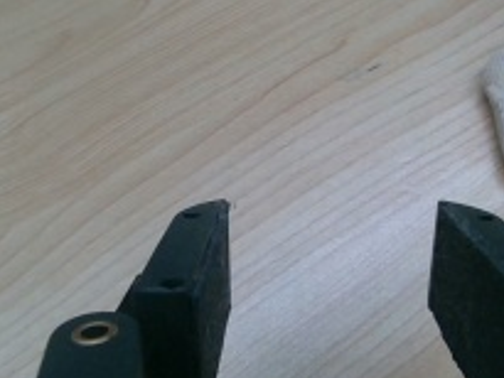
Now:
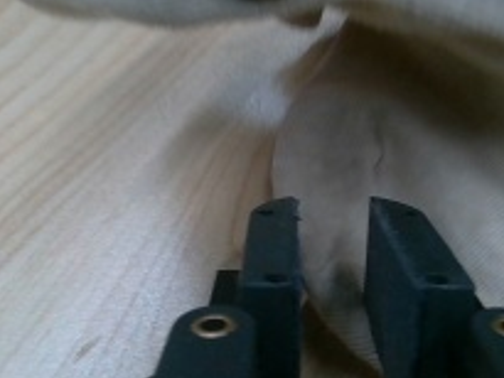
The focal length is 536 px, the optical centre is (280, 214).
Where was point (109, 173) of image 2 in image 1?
out of view
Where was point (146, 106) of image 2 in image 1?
out of view
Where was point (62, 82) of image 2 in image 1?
out of view
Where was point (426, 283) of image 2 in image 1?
on the gripper
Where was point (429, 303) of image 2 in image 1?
on the gripper
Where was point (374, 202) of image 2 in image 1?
on the gripper
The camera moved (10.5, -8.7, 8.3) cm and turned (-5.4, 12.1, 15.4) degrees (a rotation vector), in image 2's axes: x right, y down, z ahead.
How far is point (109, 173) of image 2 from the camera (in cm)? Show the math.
Same point in image 1: out of view, so can't triangulate
Depth ≈ 13.6 cm
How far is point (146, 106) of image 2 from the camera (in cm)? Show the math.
Same point in image 1: out of view, so can't triangulate
Depth ≈ 14.5 cm
